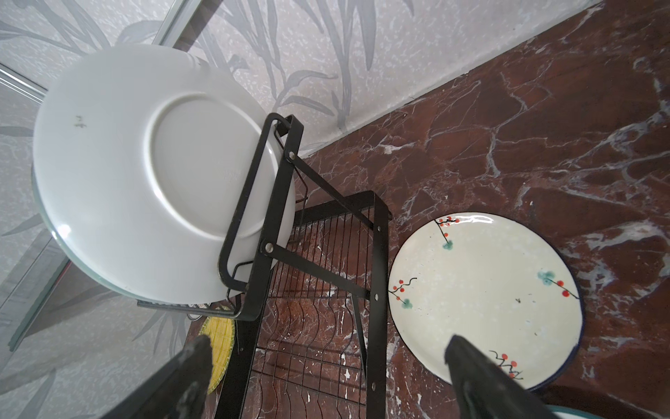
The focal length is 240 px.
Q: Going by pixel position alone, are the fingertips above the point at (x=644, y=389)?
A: yes
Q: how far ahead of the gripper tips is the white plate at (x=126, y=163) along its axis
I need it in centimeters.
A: around 7.9 centimetres
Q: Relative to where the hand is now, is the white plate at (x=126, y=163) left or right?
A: left
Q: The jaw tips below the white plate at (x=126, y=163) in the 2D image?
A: yes
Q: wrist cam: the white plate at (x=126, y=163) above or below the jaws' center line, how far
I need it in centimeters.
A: up 4.7 centimetres
